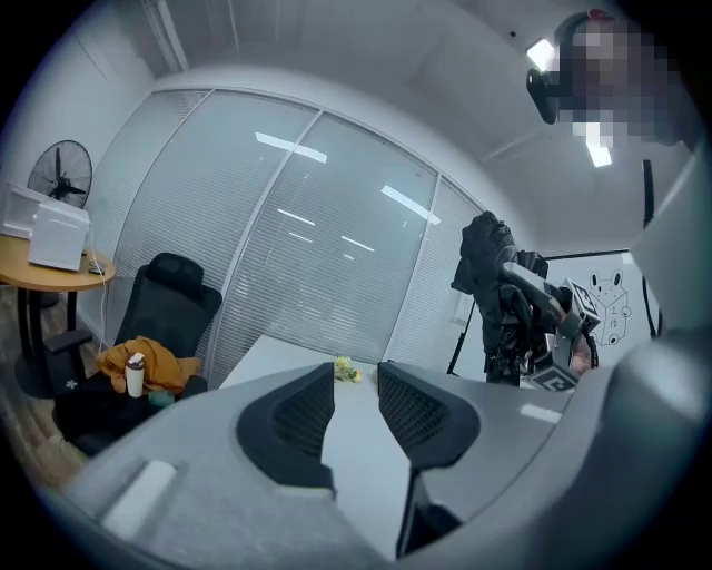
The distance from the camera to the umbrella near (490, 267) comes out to 20 cm.
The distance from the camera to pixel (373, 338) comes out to 111 cm.
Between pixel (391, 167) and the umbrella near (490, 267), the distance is 130 cm.
